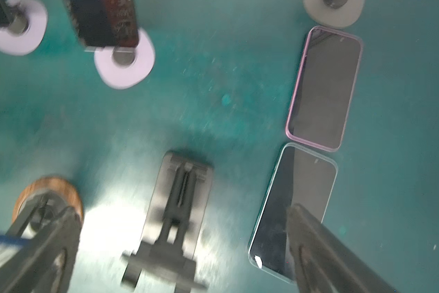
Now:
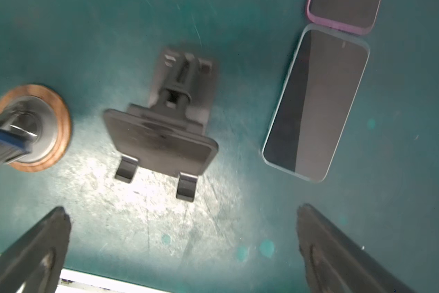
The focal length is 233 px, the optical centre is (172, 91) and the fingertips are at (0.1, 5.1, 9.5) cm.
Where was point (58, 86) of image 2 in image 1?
[74, 179]
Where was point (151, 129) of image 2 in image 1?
[155, 267]
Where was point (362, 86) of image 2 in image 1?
[333, 197]
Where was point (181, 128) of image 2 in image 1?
[179, 269]
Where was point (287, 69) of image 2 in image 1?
[270, 178]
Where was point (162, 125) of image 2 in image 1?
[164, 263]
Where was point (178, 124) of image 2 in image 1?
[177, 261]
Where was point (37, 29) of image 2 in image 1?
[61, 128]
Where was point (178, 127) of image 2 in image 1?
[177, 267]
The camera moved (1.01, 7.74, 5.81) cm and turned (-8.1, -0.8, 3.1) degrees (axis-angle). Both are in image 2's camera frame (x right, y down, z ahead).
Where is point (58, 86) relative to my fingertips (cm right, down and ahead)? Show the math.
In image 1: (74, 179)
Lens distortion: small, but non-square pixels can throw off triangulation
Depth by eye ≈ 27.4 cm
Right of the camera = (x - centre x) · depth / focal length = (58 - 172) · 27.4 / 233 = -13.4 cm
Down from the camera = (y - centre y) · depth / focal length = (86 - 91) · 27.4 / 233 = -0.6 cm
Offset = (right, down, depth) - fingertips = (-13.4, -0.6, 27.4) - (0.1, 5.1, 9.5) = (-13.5, -5.7, 17.9) cm
Between the fingers? no
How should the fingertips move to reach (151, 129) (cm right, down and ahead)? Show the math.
In image 1: (155, 267)
Lens distortion: small, but non-square pixels can throw off triangulation
Depth by eye ≈ 13.6 cm
Right of the camera = (x - centre x) · depth / focal length = (151 - 172) · 13.6 / 233 = -1.2 cm
Down from the camera = (y - centre y) · depth / focal length = (129 - 91) · 13.6 / 233 = 2.2 cm
Offset = (right, down, depth) - fingertips = (-1.2, 2.2, 13.6) - (0.1, 5.1, 9.5) = (-1.3, -2.9, 4.1) cm
Between the fingers? no
